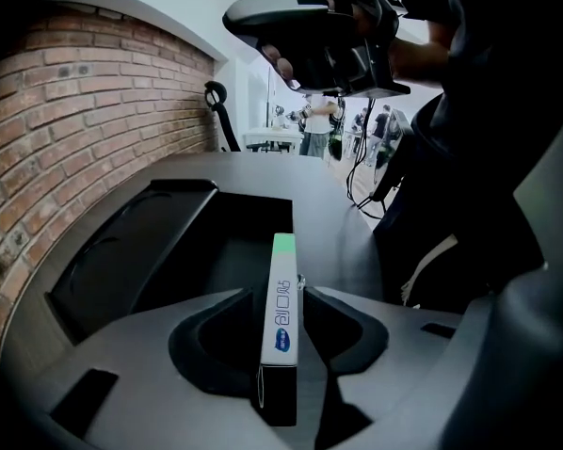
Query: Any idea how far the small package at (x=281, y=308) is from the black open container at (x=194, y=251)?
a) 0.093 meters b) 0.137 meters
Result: b
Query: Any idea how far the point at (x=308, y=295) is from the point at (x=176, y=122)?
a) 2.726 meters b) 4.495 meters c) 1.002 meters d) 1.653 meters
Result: c
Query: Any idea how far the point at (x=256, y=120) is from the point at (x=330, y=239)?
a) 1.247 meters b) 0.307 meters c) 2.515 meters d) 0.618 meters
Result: c
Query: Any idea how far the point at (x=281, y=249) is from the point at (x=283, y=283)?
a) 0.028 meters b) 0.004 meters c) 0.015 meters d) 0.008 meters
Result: a
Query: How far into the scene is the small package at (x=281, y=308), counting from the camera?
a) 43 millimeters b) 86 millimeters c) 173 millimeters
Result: b
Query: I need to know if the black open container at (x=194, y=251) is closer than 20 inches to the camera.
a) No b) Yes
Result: b
